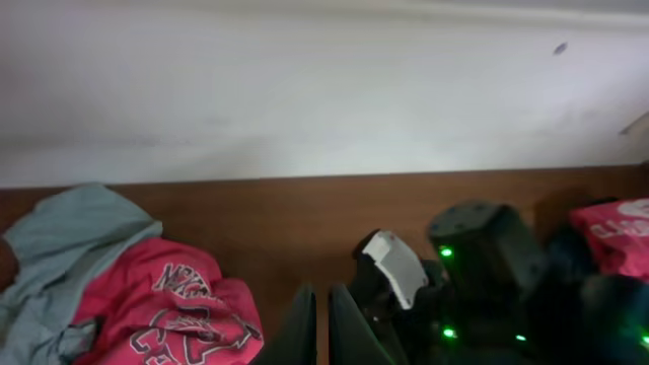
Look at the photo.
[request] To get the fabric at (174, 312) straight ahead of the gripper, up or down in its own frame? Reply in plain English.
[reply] To aim directly at the fabric at (174, 312), the end effector must shift, in its own frame, down.
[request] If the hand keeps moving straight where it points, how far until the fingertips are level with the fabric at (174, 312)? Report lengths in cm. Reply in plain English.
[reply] The forward distance from the fingertips along the gripper's pointing direction to the fabric at (174, 312) is 25.9cm.
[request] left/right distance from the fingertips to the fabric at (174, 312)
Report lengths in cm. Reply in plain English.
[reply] Compared with the fingertips, the fabric at (174, 312) sits off to the side by 21.0cm left.
